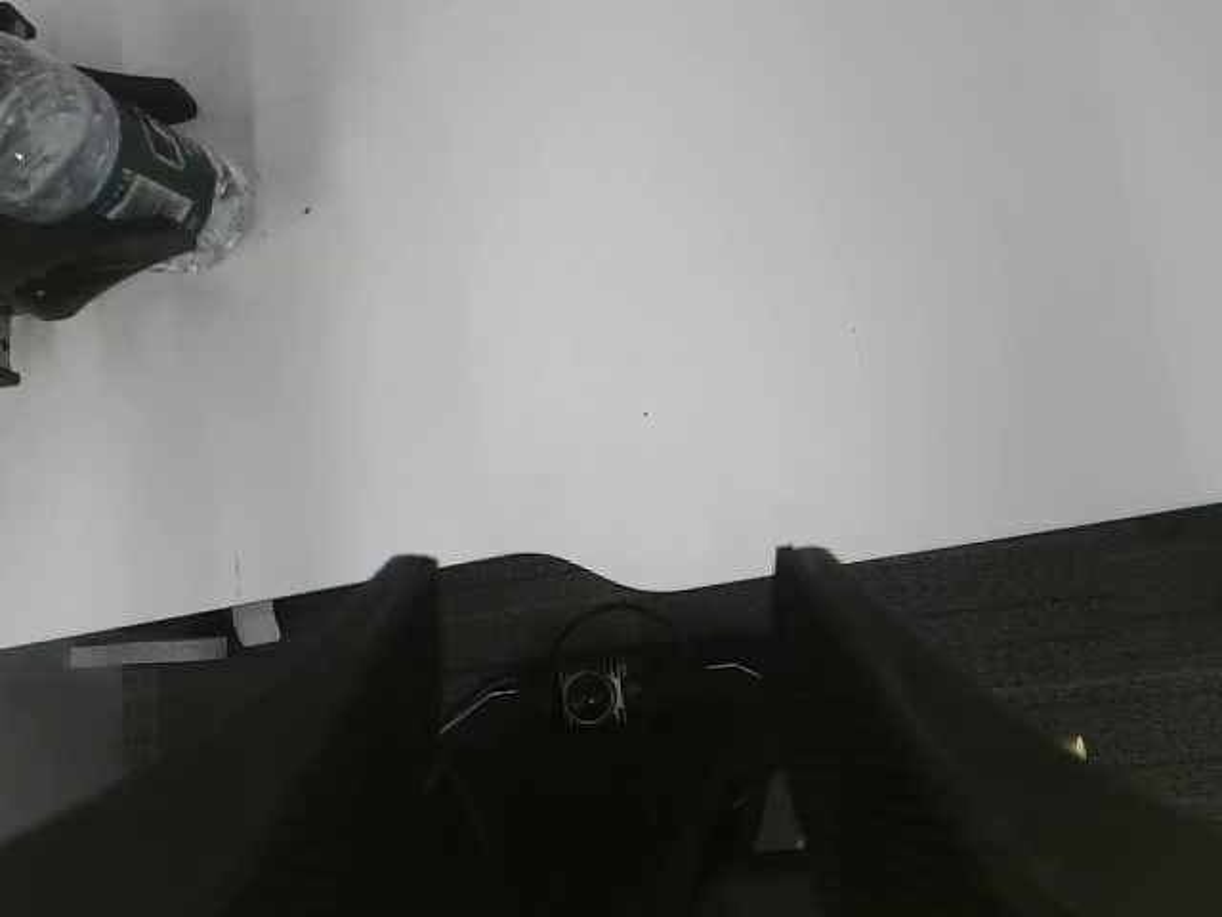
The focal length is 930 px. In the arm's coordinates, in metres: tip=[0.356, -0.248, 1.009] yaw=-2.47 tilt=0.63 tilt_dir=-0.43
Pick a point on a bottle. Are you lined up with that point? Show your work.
Bottle: at (83, 157)
Spot straight below the gripper: (791, 567)
Offset right in the picture ~ -0.219 m
Offset up in the picture ~ 0.138 m
Picture right, in the arm's axes = (cos(yaw), sin(yaw)) = (cos(-2.47), sin(-2.47)) = (-0.783, -0.622)
Picture up, in the arm's axes = (-sin(yaw), cos(yaw)) = (0.622, -0.783)
Move = offset right * picture right + offset up * picture up = -0.219 * (-0.783, -0.622) + 0.138 * (0.622, -0.783) = (0.257, 0.028) m
New position = tip + move = (0.356, -0.248) + (0.257, 0.028) = (0.613, -0.220) m
Distance to move = sqrt(0.257**2 + 0.028**2) = 0.259 m
Lined up (within 0.02 m)? 0.259 >= 0.02, so no
